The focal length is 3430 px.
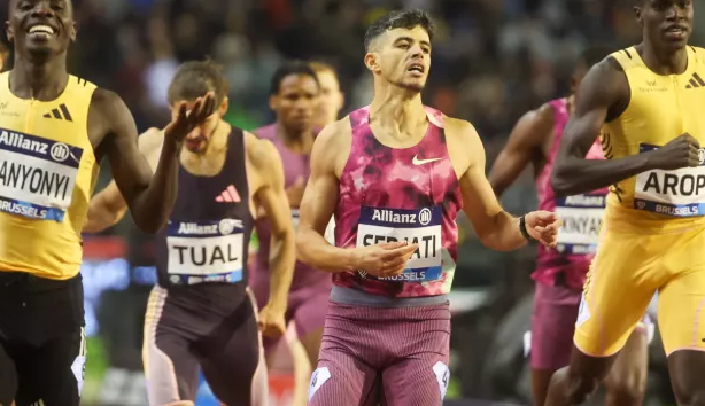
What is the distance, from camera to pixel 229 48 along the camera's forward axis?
5161 cm

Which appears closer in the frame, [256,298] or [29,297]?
[29,297]

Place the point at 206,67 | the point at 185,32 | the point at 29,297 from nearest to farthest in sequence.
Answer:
the point at 29,297, the point at 206,67, the point at 185,32

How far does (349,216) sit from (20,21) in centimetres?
179

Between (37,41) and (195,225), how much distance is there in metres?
4.26

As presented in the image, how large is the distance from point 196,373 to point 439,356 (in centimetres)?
320

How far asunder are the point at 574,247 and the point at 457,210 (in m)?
4.25

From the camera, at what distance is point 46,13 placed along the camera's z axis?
1431 cm

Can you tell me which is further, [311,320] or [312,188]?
[311,320]

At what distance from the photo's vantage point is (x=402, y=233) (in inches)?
589

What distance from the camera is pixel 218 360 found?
733 inches

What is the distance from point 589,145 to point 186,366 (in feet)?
10.5

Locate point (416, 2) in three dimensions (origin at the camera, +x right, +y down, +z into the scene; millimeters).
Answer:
(1056, -3320, 56805)

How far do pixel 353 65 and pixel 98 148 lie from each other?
1513 inches

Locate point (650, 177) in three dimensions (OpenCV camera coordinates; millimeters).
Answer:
(1398, -121, 16097)

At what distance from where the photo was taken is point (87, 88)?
14.7 meters

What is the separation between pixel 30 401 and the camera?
14491mm

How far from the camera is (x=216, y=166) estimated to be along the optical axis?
61.0ft

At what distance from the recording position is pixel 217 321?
18523mm

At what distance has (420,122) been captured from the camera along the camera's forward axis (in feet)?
50.5

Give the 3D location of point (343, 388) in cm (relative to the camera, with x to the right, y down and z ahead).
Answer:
(-4, 81, 1491)

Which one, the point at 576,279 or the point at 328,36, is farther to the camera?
the point at 328,36

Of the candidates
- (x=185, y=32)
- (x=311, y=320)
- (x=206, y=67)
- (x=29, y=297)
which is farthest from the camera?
(x=185, y=32)
